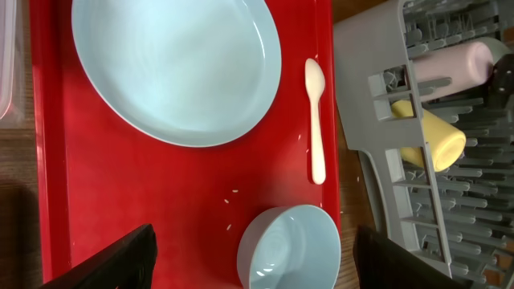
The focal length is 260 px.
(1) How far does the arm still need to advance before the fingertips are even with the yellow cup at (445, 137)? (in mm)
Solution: 216
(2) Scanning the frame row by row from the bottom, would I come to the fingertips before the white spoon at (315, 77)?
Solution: yes
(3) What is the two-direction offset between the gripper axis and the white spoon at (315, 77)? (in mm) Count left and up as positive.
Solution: [-72, +5]
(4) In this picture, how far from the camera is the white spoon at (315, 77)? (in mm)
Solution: 325
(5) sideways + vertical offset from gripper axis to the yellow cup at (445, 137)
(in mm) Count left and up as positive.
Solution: [-229, -58]
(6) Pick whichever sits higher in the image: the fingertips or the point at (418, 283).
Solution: the fingertips
